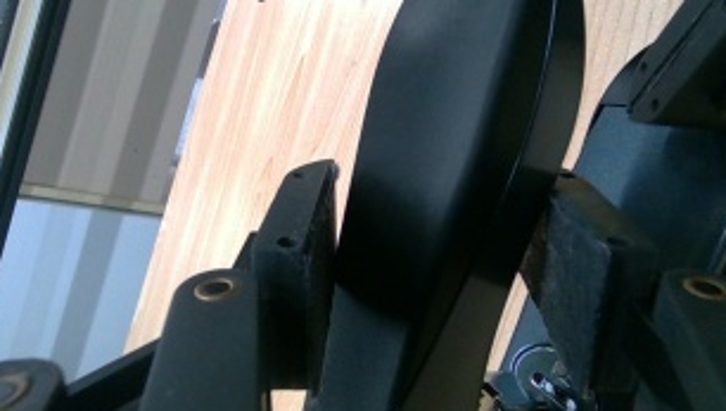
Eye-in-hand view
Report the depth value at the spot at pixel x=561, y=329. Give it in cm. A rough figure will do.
Estimated at 8 centimeters.
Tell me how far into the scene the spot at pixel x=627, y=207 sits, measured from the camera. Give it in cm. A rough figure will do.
The camera is 14 centimeters from the spot at pixel x=627, y=207.
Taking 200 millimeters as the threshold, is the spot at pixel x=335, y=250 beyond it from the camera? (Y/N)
N
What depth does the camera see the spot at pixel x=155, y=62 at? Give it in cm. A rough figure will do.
The camera is 139 centimeters from the spot at pixel x=155, y=62.
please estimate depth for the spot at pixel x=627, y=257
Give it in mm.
Estimated at 68 millimeters.
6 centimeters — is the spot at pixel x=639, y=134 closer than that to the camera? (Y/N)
N
